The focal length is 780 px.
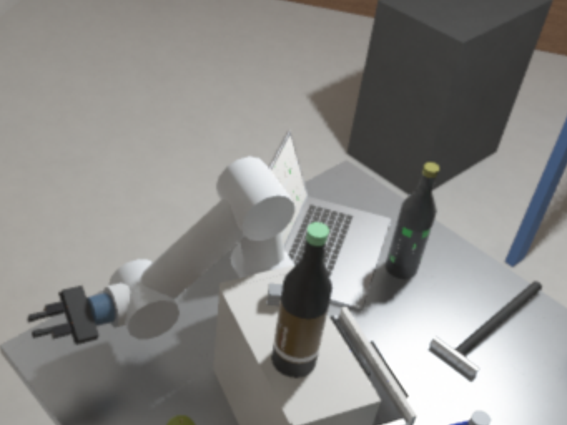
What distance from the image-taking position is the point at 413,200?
67.65 inches

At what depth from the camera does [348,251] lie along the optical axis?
1.876 m

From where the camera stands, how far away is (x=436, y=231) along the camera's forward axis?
1.981 m

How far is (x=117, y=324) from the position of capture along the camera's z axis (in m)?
1.458

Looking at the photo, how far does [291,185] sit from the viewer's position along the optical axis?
190.7cm

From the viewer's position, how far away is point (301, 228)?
75.59 inches
